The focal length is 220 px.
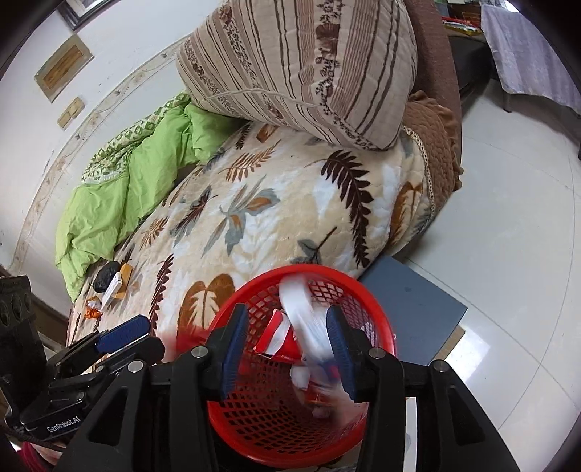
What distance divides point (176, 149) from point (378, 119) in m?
0.728

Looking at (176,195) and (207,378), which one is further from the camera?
(176,195)

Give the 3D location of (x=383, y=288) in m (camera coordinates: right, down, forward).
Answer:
(0.166, 0.065, 0.356)

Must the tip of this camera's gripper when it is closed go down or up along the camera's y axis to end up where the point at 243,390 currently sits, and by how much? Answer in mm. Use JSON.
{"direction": "down", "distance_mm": 143}

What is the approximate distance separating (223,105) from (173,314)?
2.065 feet

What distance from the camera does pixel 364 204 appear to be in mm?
296

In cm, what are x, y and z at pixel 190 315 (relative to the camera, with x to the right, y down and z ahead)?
(-14.2, 9.5, 29.8)

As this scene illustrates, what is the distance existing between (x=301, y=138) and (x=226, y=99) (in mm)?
306

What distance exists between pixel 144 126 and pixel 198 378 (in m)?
1.049

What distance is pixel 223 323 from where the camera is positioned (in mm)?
252

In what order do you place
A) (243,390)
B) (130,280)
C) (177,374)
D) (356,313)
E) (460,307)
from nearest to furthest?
(177,374)
(356,313)
(243,390)
(460,307)
(130,280)

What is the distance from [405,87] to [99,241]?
101.0 cm

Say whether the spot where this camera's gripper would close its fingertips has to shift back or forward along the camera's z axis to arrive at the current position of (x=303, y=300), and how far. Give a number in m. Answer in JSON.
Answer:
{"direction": "forward", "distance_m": 0.103}

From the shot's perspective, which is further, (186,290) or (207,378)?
(186,290)

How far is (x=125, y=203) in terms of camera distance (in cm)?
69.7

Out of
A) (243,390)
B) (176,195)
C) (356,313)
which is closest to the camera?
(356,313)

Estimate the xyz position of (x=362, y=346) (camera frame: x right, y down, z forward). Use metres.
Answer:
(0.032, 0.040, 0.084)

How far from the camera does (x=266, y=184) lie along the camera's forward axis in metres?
0.392

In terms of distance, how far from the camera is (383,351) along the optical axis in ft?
0.257

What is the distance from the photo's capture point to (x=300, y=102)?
280 mm

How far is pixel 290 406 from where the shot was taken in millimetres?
254

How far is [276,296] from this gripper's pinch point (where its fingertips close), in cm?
14.7

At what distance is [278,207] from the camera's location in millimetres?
334

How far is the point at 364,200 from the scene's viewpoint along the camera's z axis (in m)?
0.295

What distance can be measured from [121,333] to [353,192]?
1.063 feet

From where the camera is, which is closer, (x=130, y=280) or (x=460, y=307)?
(x=460, y=307)

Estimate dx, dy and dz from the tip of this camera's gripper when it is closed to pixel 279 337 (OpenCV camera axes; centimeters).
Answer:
(-1.0, 7.5, 14.1)
